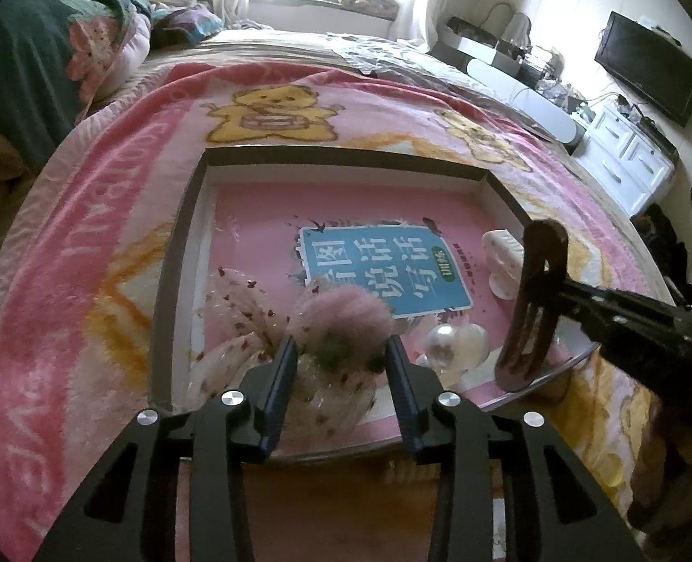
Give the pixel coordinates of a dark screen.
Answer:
(650, 79)

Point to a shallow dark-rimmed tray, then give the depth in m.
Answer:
(340, 156), 0.246 m

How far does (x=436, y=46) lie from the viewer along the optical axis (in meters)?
1.901

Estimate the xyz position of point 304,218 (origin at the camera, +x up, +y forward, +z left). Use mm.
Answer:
(49, 225, 33)

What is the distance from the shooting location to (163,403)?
0.097 meters

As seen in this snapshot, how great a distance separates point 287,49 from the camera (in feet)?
2.230

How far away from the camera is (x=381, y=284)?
19.9 cm

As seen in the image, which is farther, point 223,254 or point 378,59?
point 378,59

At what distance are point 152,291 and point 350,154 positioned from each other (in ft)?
0.659

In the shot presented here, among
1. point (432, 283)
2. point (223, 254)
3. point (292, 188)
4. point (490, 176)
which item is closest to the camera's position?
point (223, 254)

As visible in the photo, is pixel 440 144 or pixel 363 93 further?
pixel 363 93

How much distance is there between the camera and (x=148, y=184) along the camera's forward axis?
21.8 centimetres

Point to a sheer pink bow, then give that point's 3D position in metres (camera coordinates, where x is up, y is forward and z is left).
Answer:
(241, 304), at (-0.012, 0.144, 0.054)

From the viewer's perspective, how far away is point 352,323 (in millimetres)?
111

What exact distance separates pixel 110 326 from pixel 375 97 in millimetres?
521

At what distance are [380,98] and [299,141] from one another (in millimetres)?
261

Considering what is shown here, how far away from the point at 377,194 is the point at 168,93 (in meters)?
0.372

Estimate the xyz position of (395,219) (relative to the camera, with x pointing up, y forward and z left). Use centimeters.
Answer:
(5.3, 24.7, -4.3)

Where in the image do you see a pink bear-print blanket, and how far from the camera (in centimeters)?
[104,238], 17.5 centimeters

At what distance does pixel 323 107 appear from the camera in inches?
14.94

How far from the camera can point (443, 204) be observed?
0.281 m

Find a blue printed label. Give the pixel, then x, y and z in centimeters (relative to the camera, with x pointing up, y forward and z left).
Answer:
[381, 267], at (1.0, 20.7, -2.6)
